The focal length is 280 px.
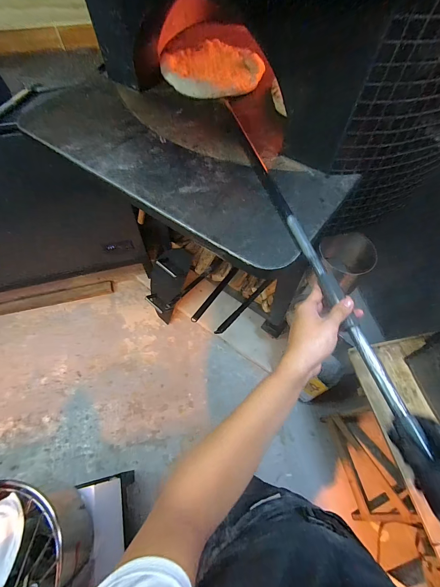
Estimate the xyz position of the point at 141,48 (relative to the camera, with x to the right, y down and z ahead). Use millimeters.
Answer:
(-203, -629, 718)

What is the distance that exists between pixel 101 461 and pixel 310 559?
4.276 ft

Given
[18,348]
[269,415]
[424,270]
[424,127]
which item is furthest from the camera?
[18,348]

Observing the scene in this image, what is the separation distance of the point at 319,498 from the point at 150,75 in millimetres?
1705

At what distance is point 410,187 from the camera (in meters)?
0.743

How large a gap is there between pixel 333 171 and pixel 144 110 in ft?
1.672

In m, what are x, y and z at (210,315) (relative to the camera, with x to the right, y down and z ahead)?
(-0.055, 0.122, 1.583)

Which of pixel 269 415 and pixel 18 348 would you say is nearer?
pixel 269 415

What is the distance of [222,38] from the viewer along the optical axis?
910 mm

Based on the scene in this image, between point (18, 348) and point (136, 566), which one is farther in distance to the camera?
point (18, 348)

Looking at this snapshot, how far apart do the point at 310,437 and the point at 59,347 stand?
56.84 inches

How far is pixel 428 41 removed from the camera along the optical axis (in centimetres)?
42.6

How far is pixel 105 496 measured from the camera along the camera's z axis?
1046 millimetres

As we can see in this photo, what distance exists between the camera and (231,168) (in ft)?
2.038

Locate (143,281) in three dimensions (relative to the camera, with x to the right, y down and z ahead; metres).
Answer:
(-0.488, -0.074, 1.778)

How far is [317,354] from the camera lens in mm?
377

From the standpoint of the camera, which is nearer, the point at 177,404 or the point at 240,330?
the point at 177,404

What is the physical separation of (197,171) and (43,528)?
97.2cm

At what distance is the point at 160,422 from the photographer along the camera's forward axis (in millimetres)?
1417

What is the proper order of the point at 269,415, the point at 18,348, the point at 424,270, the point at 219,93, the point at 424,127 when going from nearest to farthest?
the point at 269,415, the point at 424,127, the point at 219,93, the point at 424,270, the point at 18,348

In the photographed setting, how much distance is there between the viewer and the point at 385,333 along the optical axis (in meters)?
1.569

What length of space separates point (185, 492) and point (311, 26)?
70.7 centimetres

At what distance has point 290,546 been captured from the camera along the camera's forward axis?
0.354 m
